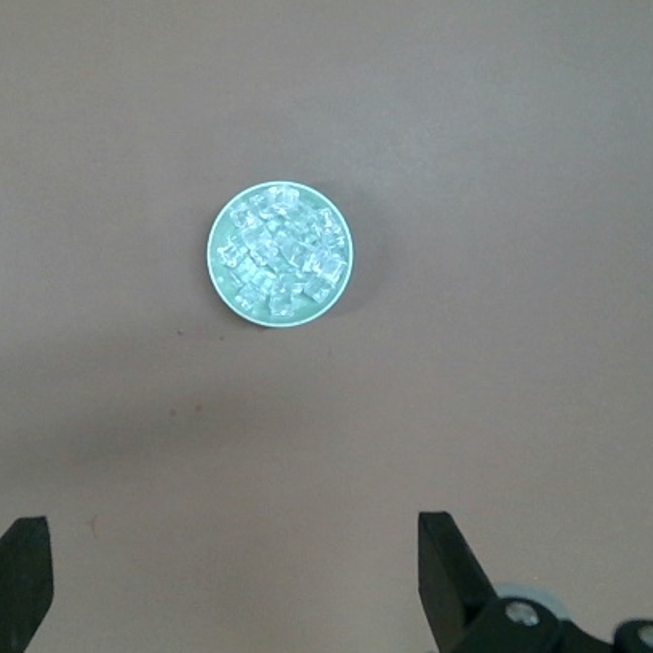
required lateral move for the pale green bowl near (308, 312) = right
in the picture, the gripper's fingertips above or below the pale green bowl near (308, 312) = below
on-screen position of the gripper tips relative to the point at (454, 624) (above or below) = above
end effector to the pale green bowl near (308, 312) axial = 42.3 centimeters
